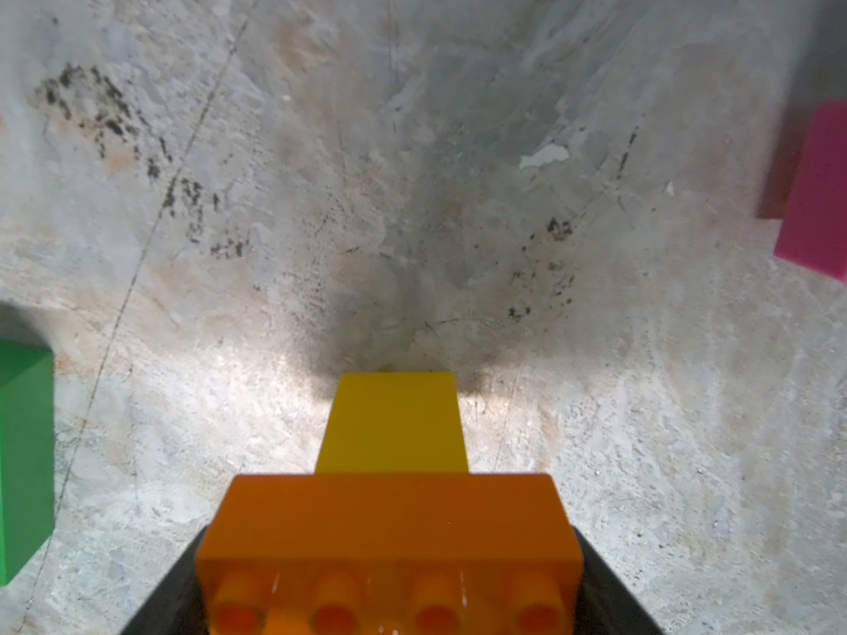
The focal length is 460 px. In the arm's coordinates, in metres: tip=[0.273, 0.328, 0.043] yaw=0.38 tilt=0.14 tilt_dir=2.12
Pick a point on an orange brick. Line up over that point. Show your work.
Orange brick: at (379, 582)
Where the gripper would land: (396, 552)
Gap right in the image ≈ -0.002 m
Gap up in the image ≈ 0.015 m (measured in the arm's xy plane; from this camera angle, the point appears below the landing spot)
Image right, in the arm's axes = (cos(yaw), sin(yaw)) = (cos(0.38), sin(0.38)) = (0.929, 0.371)
Image up, in the arm's axes = (-sin(yaw), cos(yaw)) = (-0.371, 0.929)
Move = gap right · image right + gap up · image up = -0.002 · (0.929, 0.371) + 0.015 · (-0.371, 0.929) = (-0.007, 0.013) m
Target = tip + move = (0.273, 0.328) + (-0.007, 0.013) = (0.266, 0.341) m
Distance to move = √((-0.007)² + 0.013²) = 0.015 m
Lined up before moving (within 0.02 m)? 0.015 < 0.02, so yes
